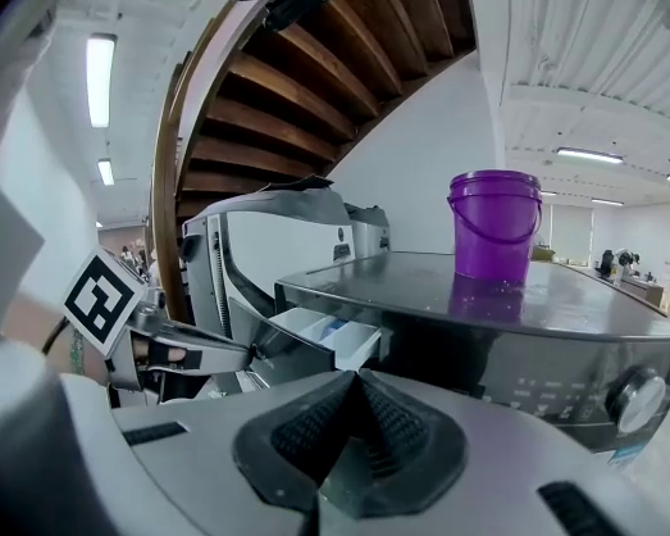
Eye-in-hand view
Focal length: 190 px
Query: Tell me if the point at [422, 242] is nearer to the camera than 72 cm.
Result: No
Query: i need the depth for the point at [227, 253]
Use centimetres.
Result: 60.0 cm
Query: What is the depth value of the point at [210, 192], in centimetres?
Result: 141.1 cm
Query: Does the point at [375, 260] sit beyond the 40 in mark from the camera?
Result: No
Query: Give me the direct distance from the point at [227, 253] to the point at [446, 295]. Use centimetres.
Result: 62.8 cm
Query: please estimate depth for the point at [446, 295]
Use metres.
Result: 0.205 m
